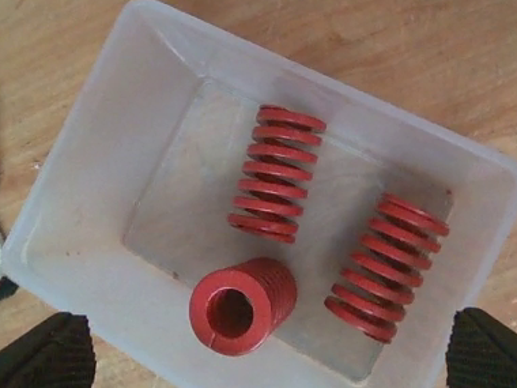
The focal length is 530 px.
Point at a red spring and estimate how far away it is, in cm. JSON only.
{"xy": [377, 293], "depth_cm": 19.6}
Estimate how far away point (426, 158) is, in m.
0.191
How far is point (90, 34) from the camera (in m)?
0.268
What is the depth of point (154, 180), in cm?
25.0
